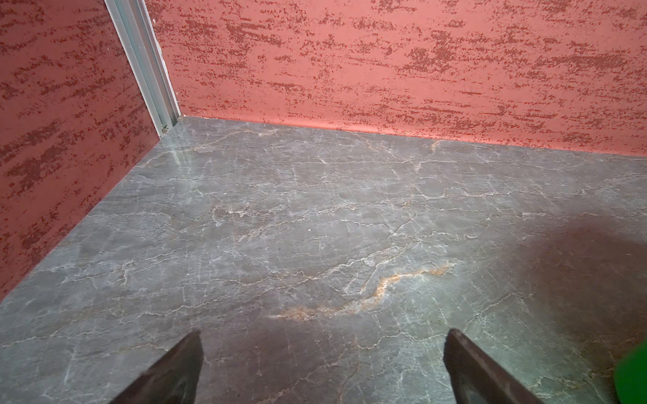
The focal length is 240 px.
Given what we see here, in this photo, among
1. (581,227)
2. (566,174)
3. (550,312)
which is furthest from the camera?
(566,174)

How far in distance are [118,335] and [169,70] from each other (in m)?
0.384

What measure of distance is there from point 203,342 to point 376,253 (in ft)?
0.534

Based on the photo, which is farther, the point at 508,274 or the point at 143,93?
the point at 143,93

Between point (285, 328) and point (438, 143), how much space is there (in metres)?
0.362

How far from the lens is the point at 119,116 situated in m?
0.356

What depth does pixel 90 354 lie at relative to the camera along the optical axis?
0.551 feet

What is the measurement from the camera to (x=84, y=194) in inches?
12.22

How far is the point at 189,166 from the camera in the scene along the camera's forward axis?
32.3cm

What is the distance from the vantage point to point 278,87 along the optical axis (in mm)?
409

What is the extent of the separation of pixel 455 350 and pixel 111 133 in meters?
0.454

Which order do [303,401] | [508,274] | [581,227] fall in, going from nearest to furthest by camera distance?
[303,401] → [508,274] → [581,227]

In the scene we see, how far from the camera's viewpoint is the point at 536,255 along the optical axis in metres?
0.256

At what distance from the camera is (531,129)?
0.433m

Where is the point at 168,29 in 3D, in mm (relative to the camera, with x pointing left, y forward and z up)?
(230, 364, 240)

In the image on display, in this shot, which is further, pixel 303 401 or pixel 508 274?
pixel 508 274

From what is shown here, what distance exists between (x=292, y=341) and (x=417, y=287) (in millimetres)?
118

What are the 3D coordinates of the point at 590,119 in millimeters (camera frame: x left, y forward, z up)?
(-455, 415, 131)

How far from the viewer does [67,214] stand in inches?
11.42

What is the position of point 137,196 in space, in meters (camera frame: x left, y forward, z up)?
(0.212, 0.278, 0.006)

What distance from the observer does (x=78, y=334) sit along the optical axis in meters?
0.176

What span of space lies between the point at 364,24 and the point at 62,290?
0.431 metres
